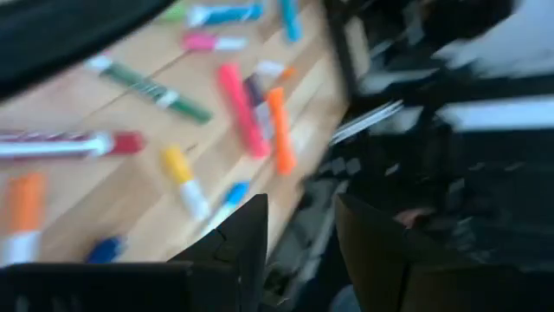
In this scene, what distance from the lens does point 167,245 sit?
0.264 m

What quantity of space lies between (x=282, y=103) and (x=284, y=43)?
91 mm

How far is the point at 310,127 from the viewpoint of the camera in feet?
1.608

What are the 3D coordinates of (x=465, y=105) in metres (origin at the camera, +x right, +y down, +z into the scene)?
(0.342, -0.098, 0.510)

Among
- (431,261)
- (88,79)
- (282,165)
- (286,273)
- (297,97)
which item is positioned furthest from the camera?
(297,97)

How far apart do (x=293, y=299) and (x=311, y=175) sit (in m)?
0.211

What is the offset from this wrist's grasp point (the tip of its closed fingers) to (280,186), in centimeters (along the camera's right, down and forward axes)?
(-0.7, 2.2, 30.9)

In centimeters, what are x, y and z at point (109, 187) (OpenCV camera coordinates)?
(-13.4, 2.3, 22.1)

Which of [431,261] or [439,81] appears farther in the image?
[439,81]

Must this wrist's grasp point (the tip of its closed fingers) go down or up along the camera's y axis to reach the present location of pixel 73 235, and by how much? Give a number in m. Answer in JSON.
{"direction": "down", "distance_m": 0.036}

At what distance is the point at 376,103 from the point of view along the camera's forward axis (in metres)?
0.595

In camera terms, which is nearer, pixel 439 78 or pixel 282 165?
pixel 282 165

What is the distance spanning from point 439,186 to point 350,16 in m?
0.432

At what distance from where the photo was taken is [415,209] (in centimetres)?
66.4

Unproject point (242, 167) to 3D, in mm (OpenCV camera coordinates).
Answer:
(-45, 11, 349)

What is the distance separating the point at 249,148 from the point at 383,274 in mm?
300

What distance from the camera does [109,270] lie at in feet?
0.115

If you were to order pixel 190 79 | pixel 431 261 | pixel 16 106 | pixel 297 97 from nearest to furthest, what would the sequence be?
pixel 431 261
pixel 16 106
pixel 190 79
pixel 297 97

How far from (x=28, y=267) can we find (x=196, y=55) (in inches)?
11.21

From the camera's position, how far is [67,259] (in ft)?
0.651

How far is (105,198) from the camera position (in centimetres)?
21.9

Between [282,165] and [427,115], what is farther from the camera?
[427,115]

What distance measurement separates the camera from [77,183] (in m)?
0.203

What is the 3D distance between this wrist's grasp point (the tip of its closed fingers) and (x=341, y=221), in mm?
16

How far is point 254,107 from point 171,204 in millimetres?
156

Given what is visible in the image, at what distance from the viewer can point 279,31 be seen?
409 mm

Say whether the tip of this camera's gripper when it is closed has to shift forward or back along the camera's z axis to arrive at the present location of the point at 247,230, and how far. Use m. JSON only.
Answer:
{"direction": "back", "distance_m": 0.036}
